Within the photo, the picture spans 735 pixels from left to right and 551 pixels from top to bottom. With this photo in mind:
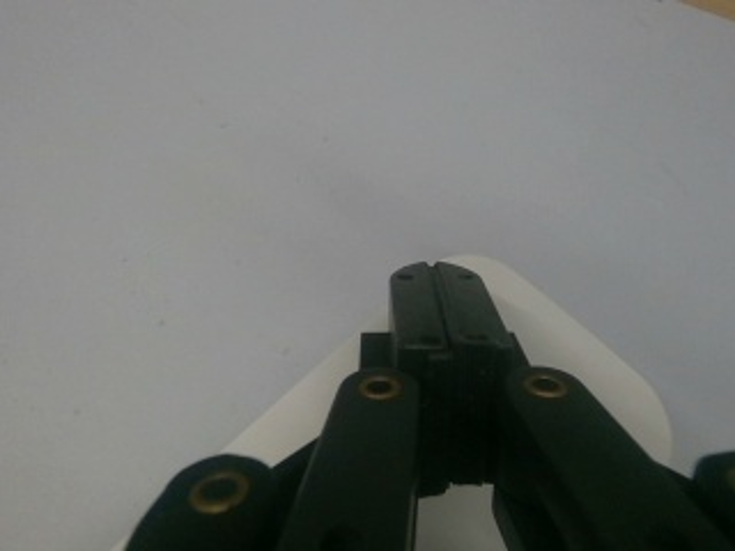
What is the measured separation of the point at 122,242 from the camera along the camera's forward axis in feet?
0.519

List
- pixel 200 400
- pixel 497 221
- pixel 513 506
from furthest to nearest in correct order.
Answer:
pixel 497 221, pixel 200 400, pixel 513 506

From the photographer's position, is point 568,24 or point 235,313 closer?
point 235,313

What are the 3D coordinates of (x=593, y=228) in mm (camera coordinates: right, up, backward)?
(73, 15, -160)

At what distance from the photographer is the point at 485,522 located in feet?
0.320

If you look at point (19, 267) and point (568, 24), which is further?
point (568, 24)

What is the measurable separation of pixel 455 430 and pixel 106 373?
107 mm

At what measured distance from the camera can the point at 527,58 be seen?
0.194 meters

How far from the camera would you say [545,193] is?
0.545ft

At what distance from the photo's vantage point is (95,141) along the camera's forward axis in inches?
6.95

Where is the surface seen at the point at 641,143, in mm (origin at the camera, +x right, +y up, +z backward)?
(98, 47, -175)

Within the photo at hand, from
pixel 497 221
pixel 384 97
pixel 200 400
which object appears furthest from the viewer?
pixel 384 97

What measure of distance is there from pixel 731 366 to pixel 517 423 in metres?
0.114

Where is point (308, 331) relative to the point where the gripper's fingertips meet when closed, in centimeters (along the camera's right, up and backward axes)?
(-2.8, -1.0, -3.3)

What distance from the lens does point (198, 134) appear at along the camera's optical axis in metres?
0.177

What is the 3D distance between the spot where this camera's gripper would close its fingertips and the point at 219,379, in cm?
6.3

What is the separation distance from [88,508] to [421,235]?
0.385 feet

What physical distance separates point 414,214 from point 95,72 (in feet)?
0.446

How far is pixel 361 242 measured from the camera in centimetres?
15.8

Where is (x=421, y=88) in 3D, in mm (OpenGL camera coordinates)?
(20, 70, -186)

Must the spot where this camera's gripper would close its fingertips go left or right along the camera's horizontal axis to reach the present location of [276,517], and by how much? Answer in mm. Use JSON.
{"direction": "left", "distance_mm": 21}

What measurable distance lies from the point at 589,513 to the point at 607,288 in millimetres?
116

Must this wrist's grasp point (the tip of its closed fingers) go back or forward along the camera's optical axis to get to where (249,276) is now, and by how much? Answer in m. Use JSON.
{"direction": "forward", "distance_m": 0.041}

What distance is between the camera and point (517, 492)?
0.067 meters

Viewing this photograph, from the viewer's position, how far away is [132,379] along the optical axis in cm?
13.9

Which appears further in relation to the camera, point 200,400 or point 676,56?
point 676,56

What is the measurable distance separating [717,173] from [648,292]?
0.058 meters
